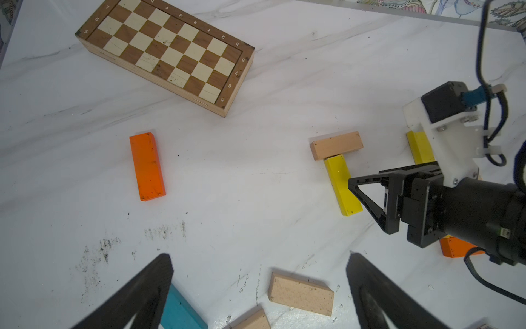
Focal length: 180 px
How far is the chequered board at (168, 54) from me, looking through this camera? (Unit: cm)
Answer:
28.5 cm.
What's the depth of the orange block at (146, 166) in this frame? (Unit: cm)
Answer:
25.9 cm.
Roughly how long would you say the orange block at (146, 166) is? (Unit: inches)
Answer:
3.5 in.
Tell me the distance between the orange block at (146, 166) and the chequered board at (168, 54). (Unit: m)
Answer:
0.165 m.
